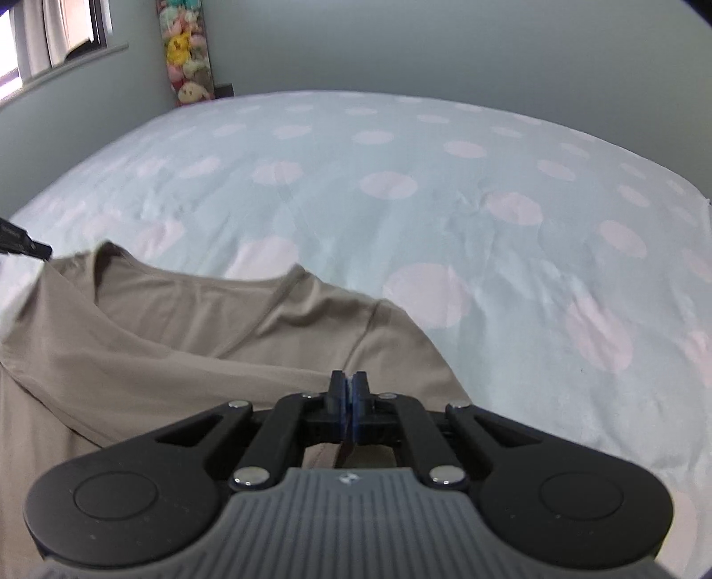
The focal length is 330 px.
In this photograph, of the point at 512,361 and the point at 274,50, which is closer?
the point at 512,361

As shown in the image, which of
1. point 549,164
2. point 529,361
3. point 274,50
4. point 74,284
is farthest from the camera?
point 274,50

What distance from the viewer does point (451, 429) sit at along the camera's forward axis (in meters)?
0.083

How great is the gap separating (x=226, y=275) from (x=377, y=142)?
34.1cm

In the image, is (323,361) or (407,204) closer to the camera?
(323,361)

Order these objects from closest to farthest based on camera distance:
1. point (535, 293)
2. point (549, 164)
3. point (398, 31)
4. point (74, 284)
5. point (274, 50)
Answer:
point (535, 293), point (74, 284), point (549, 164), point (398, 31), point (274, 50)

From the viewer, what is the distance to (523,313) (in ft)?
0.777

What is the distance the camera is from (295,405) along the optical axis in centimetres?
9.1

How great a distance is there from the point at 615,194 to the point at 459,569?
0.566 m

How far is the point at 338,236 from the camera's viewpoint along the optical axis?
0.315 metres

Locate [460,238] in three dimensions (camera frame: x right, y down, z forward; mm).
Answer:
(107, -60, 304)

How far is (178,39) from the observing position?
49.40 inches

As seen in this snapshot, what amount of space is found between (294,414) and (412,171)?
1.275 ft

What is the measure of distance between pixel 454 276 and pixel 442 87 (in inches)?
53.84

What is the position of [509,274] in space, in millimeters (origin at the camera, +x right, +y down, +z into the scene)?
(140, -24, 267)

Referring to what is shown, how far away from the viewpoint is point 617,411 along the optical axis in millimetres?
170

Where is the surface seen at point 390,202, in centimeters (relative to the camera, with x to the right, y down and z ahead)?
(4.6, -10.8, 35.4)

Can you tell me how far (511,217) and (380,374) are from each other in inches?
9.59

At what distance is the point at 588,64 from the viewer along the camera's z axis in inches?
33.36

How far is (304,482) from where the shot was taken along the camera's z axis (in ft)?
0.180

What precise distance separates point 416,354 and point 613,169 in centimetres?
59.9

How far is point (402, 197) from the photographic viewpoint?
36.0 centimetres

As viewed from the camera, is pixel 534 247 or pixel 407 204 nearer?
pixel 534 247
